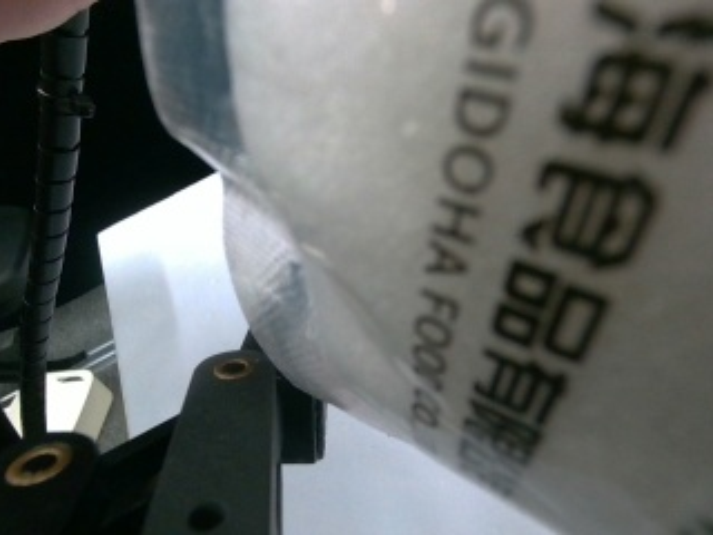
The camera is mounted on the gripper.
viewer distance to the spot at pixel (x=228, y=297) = 29.6 cm.
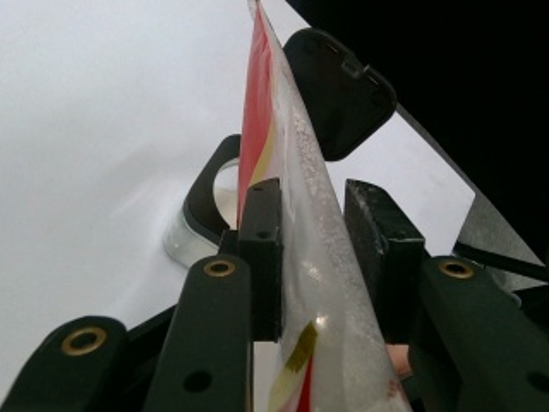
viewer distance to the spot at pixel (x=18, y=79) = 27.7 cm.
